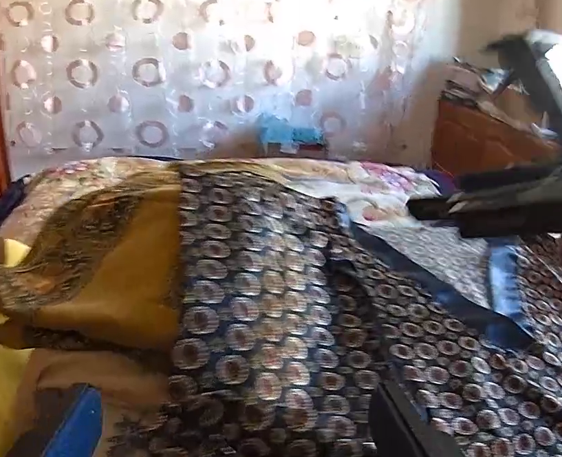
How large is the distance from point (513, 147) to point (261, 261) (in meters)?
1.782

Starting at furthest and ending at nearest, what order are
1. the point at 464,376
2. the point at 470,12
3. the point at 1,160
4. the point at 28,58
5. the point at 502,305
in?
the point at 470,12 > the point at 28,58 > the point at 1,160 > the point at 502,305 > the point at 464,376

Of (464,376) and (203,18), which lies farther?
(203,18)

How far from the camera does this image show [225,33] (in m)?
1.822

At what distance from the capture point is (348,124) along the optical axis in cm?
211.0

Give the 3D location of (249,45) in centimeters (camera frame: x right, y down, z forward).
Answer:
(-12.8, -86.3, 187.0)

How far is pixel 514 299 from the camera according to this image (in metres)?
0.340

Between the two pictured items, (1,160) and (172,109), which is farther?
(172,109)

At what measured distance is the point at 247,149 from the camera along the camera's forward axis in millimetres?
2075

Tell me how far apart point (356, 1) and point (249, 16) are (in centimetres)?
52.6

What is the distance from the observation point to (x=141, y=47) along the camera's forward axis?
5.786ft

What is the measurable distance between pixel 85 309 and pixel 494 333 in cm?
28.0

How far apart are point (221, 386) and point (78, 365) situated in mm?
87

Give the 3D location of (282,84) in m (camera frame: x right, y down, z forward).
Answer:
(0.018, -0.697, 1.983)

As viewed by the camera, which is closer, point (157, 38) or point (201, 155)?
point (157, 38)

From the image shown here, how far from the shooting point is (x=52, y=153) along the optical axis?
1.862 metres

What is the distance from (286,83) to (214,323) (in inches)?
75.93

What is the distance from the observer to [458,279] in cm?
36.0

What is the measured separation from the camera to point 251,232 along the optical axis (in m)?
0.279

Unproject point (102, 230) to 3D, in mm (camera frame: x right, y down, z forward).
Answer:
(-124, 0, 280)

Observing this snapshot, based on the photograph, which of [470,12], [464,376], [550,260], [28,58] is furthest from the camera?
[470,12]

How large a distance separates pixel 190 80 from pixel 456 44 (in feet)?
4.653

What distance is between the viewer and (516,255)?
1.358ft
